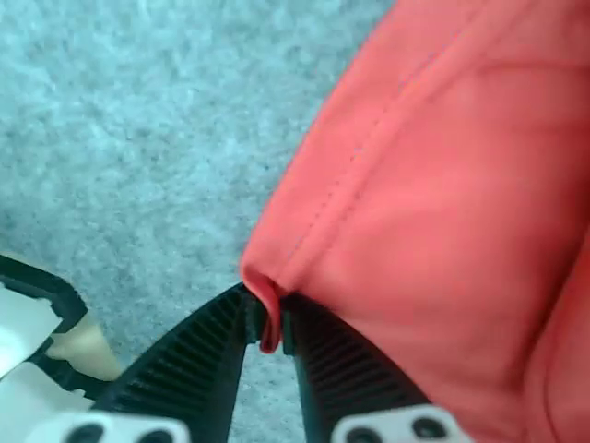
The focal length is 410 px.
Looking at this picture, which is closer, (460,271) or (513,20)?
(513,20)

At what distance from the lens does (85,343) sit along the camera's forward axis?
0.487 feet

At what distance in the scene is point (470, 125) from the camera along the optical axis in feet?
0.266

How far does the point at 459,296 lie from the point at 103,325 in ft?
0.360

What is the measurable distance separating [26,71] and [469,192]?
101 millimetres

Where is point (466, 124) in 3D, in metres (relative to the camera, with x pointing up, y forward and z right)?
(0.019, 0.081, 0.032)

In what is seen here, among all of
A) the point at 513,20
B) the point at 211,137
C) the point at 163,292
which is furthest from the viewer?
the point at 163,292

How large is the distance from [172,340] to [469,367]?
0.251 feet

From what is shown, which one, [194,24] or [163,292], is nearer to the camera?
[194,24]

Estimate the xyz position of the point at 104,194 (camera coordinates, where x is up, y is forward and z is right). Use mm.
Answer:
(7, 108, -52)

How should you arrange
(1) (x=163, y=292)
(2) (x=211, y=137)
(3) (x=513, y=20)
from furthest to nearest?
(1) (x=163, y=292) > (2) (x=211, y=137) > (3) (x=513, y=20)

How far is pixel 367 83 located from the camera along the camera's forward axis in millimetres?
81

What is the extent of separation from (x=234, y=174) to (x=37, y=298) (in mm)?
84

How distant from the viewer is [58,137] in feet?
0.332

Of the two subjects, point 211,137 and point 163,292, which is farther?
point 163,292

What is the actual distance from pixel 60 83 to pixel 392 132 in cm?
7.4

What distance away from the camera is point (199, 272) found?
4.58 inches

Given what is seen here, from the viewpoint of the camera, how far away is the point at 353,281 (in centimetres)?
10.4

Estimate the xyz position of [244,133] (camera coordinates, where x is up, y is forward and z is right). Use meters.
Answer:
(0.020, 0.092, -0.013)

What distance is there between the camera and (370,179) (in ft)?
0.295

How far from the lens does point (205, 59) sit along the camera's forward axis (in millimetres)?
85

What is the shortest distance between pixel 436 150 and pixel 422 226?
18mm

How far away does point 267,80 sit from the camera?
3.34 inches
